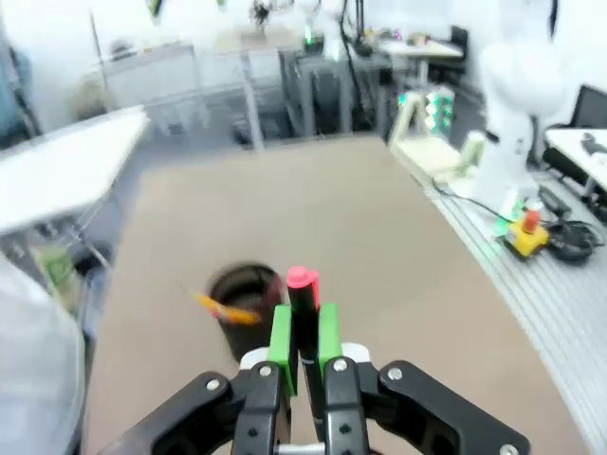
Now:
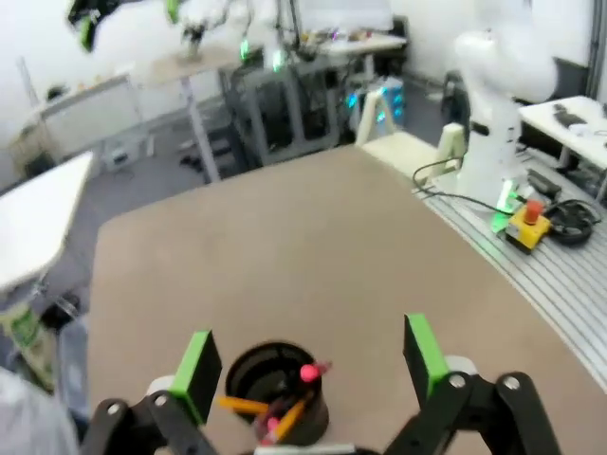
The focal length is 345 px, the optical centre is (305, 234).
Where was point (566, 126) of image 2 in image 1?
[590, 153]
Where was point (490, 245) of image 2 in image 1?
[488, 248]
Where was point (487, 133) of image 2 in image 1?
[497, 141]
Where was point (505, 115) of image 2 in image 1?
[515, 127]
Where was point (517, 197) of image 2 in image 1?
[522, 208]
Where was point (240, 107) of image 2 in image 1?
[294, 91]
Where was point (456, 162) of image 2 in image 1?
[476, 169]
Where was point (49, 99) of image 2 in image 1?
[113, 56]
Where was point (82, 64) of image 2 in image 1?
[147, 30]
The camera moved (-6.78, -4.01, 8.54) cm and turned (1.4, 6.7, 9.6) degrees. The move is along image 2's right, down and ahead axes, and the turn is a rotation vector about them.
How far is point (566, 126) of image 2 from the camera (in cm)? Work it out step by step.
In image 1: (590, 153)
Lens distortion: too large to triangulate
Estimated depth ≈ 86.8 cm
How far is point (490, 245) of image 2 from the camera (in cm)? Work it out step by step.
In image 1: (488, 248)
Lens distortion: too large to triangulate
Estimated depth ≈ 66.5 cm
